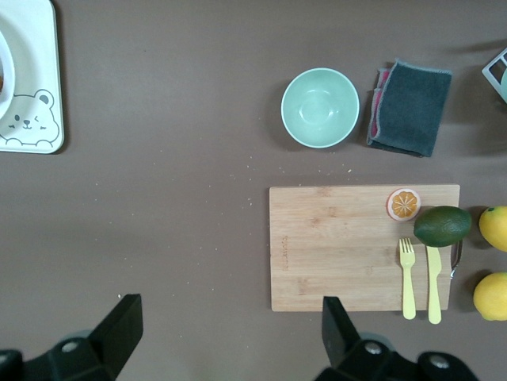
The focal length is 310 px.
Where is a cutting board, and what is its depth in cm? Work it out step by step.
Pixel: (341, 245)
Opposite edges: (363, 186), (365, 311)
Apparent size = sqrt((365 - 363)^2 + (311 - 186)^2) = 125 px
Actual size ≈ 23.7 cm
Distance from the camera = focal length * actual size / apparent size = 310 * 23.7 / 125 = 58.8 cm
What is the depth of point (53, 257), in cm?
59.5
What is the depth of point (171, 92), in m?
0.529
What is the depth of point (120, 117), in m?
0.540
